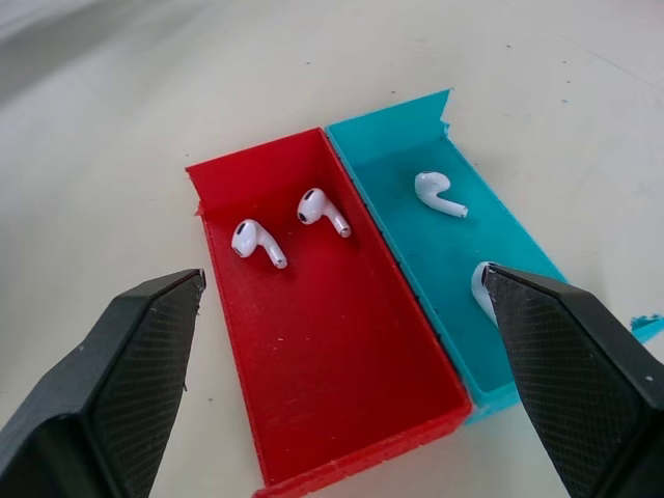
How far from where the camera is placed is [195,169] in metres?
0.214

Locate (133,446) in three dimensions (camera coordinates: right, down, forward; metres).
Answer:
(-0.030, 0.032, 0.065)

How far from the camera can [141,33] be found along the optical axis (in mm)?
376

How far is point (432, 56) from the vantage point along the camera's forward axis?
32.7cm

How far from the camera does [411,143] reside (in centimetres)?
25.2

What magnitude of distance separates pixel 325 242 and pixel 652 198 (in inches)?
7.27

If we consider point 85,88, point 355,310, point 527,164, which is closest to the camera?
point 355,310

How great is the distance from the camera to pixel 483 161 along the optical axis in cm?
25.3

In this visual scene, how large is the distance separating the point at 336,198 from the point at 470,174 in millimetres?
79

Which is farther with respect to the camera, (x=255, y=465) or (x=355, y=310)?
(x=355, y=310)

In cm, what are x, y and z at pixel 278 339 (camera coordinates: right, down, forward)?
(-2.1, 4.2, 18.8)

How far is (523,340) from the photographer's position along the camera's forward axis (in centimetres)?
8.4

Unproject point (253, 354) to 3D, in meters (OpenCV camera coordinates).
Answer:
(-0.031, 0.048, 0.184)

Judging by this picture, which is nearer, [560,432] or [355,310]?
[560,432]

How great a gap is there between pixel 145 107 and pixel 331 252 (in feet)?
0.655

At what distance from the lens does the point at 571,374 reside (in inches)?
2.70

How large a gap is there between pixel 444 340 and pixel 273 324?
81mm

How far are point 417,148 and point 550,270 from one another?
0.106m

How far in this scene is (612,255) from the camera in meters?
0.204

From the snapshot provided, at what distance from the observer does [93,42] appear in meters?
0.374

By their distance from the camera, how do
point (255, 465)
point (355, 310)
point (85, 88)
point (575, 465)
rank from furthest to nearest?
1. point (85, 88)
2. point (355, 310)
3. point (255, 465)
4. point (575, 465)

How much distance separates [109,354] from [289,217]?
172 mm

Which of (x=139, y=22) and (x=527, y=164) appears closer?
(x=527, y=164)
